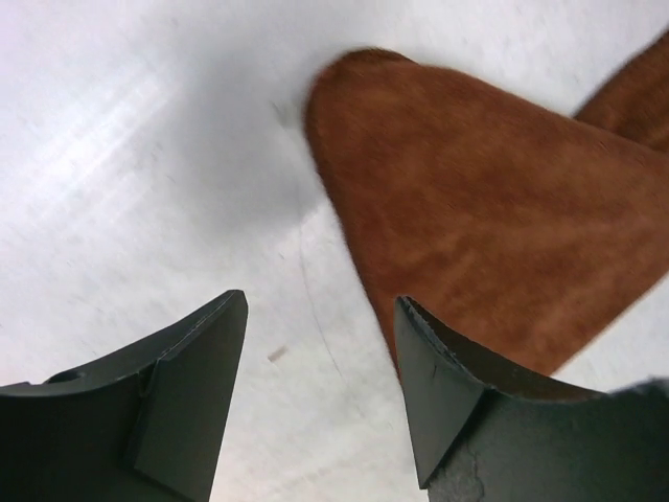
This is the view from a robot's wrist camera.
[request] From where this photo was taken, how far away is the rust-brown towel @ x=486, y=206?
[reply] 228 mm.
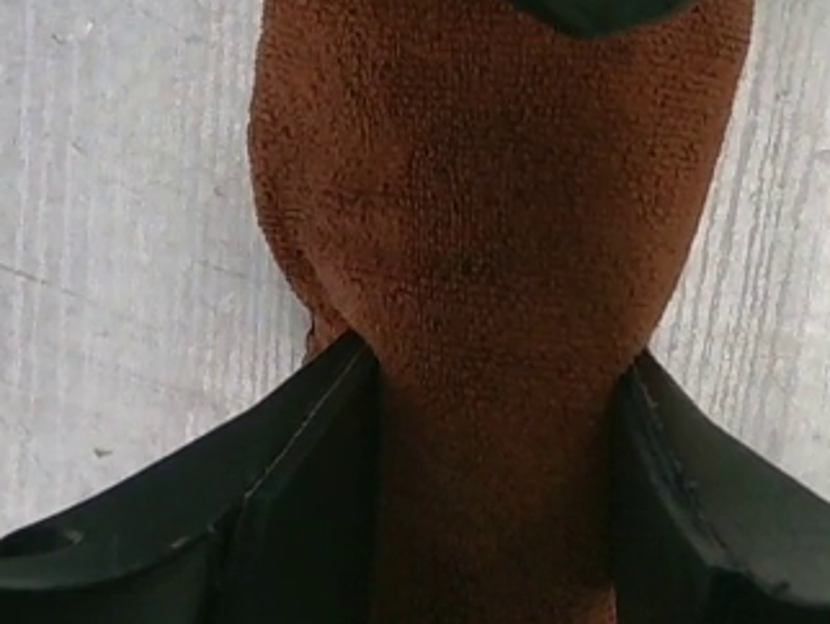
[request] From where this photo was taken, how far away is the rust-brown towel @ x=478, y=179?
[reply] 118 mm.
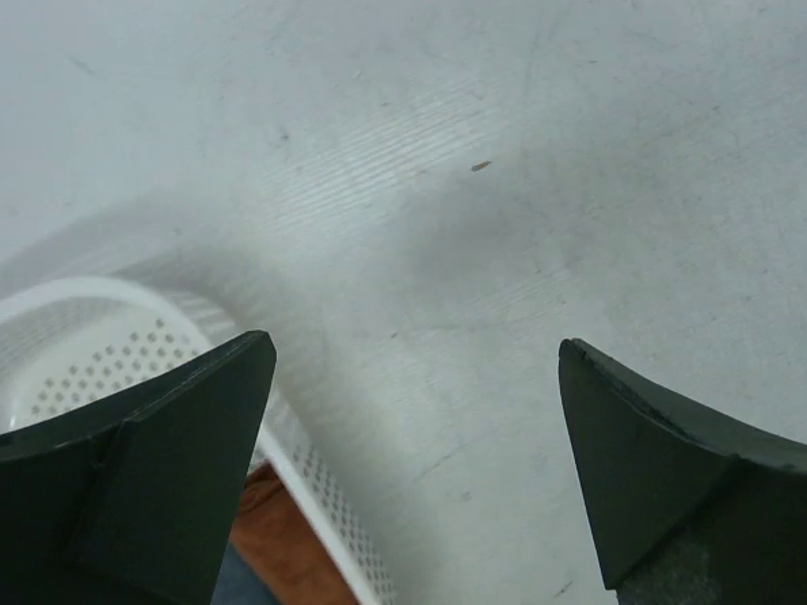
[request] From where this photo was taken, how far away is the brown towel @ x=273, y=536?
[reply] 321 mm.
